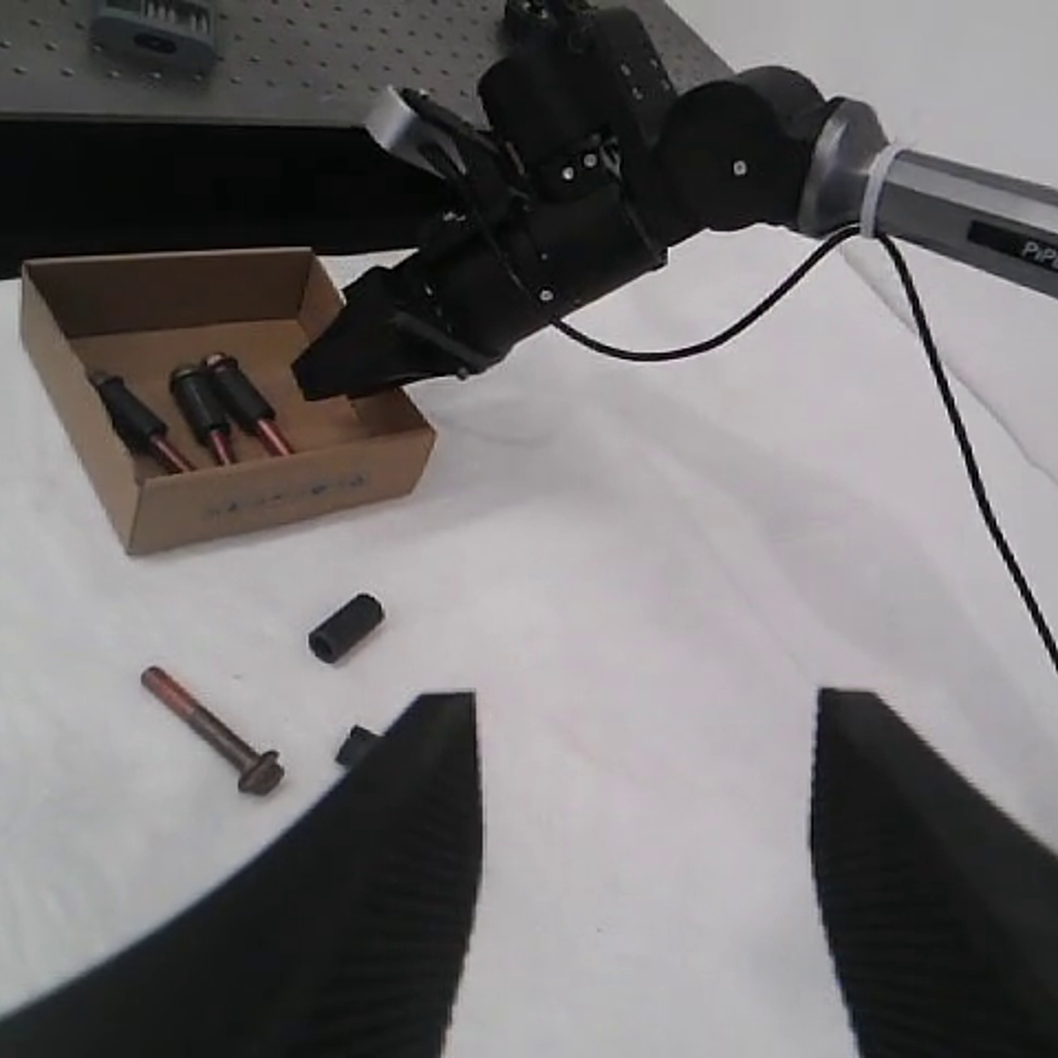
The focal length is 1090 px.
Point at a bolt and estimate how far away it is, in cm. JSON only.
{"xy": [263, 772], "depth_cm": 45.5}
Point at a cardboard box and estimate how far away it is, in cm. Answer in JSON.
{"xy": [135, 318], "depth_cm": 59.1}
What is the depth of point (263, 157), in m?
0.698
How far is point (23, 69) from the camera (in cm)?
61.4
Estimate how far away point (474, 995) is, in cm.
44.5
